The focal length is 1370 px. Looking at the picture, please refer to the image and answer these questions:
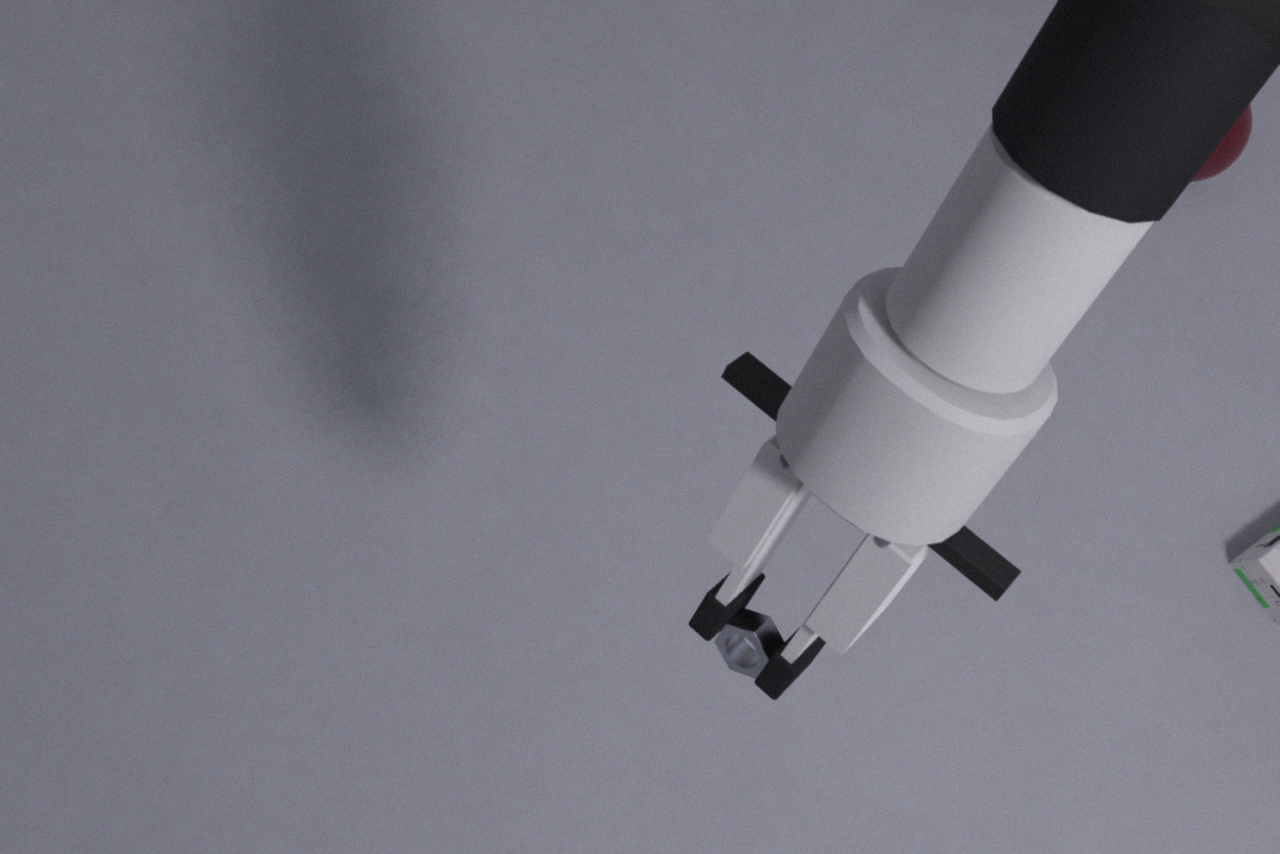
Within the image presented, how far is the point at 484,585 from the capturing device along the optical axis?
2.607ft

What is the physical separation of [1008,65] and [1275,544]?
326 mm

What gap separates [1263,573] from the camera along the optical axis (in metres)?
0.77

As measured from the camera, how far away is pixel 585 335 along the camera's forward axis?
32.23 inches

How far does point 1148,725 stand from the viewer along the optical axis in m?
0.78

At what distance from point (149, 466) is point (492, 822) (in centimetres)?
28.8

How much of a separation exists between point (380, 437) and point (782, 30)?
35.1 centimetres

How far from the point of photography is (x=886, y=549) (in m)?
0.38

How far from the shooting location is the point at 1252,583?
2.578ft

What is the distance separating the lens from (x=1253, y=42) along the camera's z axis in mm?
273

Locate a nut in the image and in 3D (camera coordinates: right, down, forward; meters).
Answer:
[754,632], at (0.037, 0.067, 0.445)

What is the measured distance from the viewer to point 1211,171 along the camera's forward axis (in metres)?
0.79

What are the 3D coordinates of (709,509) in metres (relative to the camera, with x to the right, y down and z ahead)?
(0.041, 0.048, 0.802)

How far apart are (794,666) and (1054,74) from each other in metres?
0.21

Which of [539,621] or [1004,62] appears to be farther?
[1004,62]

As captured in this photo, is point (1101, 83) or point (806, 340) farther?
point (806, 340)

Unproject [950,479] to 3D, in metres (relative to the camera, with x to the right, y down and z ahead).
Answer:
(0.080, 0.014, 0.353)

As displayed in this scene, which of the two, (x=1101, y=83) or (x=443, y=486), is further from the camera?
(x=443, y=486)
